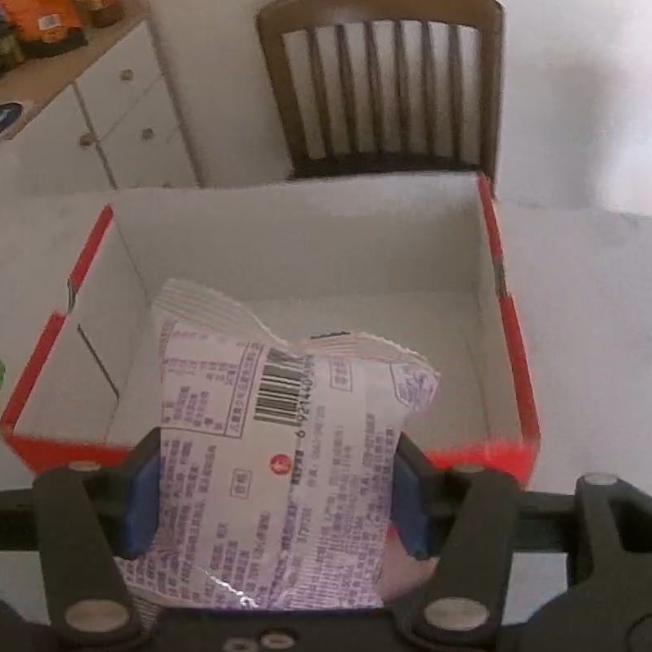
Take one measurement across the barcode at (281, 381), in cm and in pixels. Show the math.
Real size ≈ 1.5 cm
Edge pixels: (275, 423), (286, 354)
Apparent size = √((286 - 275)² + (423 - 354)²) = 70 px
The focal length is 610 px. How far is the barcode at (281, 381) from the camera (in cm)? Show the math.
Distance = focal length × real size / apparent size = 610 × 1.5 / 70 = 13.1 cm
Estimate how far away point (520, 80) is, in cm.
105.4
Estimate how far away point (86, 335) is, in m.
0.40
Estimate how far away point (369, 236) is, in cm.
43.9
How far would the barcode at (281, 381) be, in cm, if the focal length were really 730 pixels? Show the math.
Distance = focal length × real size / apparent size = 730 × 1.5 / 70 = 15.6 cm
